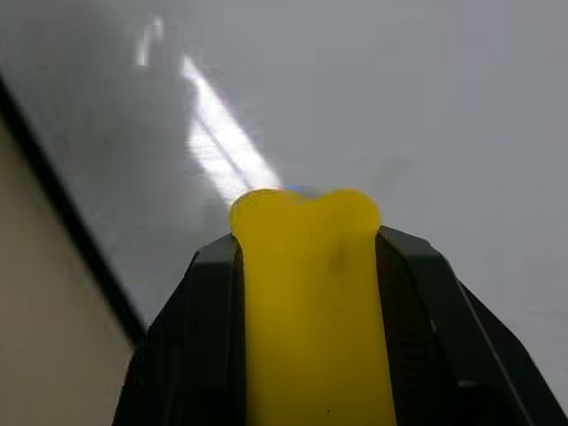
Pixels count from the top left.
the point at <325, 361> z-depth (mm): 82
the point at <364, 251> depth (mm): 94
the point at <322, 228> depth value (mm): 95
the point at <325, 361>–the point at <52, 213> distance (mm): 76
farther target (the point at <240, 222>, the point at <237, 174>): point at <237, 174>
